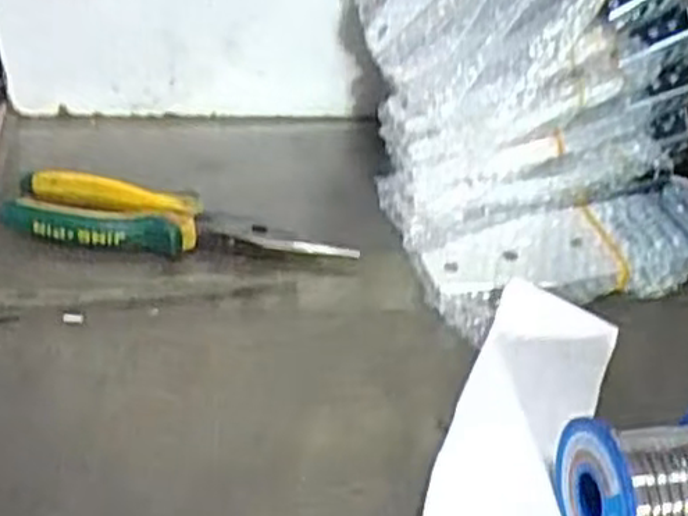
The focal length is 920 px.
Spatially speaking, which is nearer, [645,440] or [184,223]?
[645,440]

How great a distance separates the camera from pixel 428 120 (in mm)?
510

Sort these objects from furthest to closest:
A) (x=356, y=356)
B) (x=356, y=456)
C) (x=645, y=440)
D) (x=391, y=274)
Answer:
1. (x=391, y=274)
2. (x=356, y=356)
3. (x=356, y=456)
4. (x=645, y=440)

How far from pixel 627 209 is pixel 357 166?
0.172 m

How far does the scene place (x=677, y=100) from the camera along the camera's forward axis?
528mm

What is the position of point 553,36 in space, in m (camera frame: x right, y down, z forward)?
(0.111, -0.117, 0.483)

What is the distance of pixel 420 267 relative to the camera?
0.512 metres

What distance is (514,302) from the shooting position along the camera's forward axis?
0.477m

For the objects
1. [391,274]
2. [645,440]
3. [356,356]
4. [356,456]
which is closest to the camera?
[645,440]

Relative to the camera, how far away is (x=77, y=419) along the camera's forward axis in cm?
42.1

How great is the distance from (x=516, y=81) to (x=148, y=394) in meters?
0.253

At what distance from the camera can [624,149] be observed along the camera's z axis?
20.99 inches

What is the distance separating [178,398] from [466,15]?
24.3cm

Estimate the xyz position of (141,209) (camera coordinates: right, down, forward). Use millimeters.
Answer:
(-116, -28, 527)

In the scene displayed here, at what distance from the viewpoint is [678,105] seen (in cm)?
53.0

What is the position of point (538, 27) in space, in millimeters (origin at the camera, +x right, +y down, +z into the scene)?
(102, -121, 479)

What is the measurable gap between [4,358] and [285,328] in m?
0.139

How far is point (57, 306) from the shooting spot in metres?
0.473

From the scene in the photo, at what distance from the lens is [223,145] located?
2.032 ft

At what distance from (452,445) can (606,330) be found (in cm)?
12.4

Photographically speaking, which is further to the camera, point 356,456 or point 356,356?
point 356,356

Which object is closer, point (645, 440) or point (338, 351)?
point (645, 440)

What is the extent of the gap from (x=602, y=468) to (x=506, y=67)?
0.753ft
